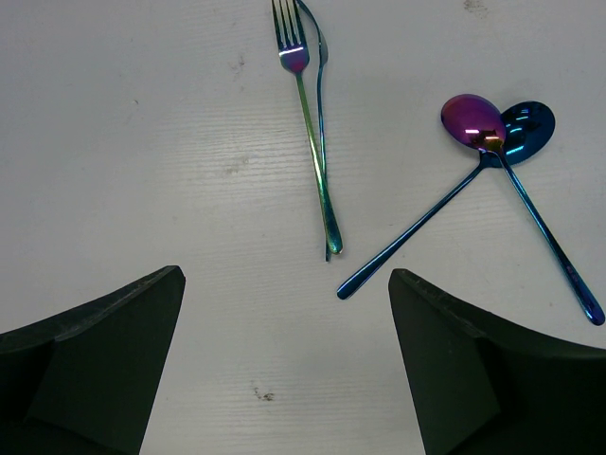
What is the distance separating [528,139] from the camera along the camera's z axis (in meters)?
0.268

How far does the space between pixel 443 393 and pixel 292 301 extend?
208mm

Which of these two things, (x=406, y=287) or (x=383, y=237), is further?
(x=383, y=237)

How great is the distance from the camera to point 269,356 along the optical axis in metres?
0.299

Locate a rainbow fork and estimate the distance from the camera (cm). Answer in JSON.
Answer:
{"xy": [308, 133], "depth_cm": 30.0}

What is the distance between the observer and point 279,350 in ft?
0.980

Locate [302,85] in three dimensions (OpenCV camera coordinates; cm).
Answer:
(0.3, -12.0, 30.1)

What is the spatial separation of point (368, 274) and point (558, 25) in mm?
247

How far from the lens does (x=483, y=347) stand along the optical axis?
75 millimetres

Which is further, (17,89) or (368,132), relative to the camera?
(17,89)

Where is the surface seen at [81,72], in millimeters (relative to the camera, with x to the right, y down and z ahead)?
(-188, -139, 317)

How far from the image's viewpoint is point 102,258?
12.23 inches

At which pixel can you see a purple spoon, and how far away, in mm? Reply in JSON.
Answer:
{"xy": [471, 119], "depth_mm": 277}

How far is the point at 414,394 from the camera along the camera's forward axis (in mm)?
120

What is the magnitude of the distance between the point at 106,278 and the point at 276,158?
175 mm

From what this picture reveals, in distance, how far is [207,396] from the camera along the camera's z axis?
302 mm

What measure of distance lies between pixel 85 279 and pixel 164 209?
91 mm

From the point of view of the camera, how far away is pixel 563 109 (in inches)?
11.31

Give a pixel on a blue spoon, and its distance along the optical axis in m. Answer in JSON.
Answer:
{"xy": [525, 128], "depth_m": 0.267}

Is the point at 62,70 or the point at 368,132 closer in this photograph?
the point at 368,132
